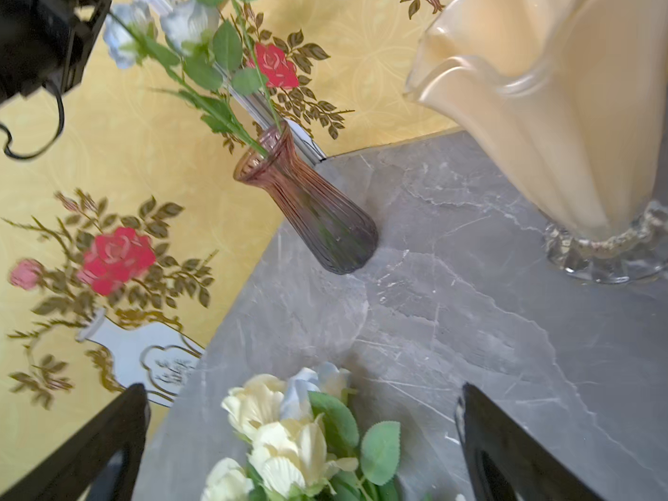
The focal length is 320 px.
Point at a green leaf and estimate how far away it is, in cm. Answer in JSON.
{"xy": [380, 444], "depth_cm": 27.3}
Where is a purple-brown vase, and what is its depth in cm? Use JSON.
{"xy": [333, 225], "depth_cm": 44.1}
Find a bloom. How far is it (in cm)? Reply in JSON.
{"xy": [119, 257], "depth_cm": 60.6}
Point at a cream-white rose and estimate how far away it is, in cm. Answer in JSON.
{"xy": [295, 466], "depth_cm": 25.5}
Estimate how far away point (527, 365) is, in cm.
26.8
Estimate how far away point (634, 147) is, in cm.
19.0
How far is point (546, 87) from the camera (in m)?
0.150
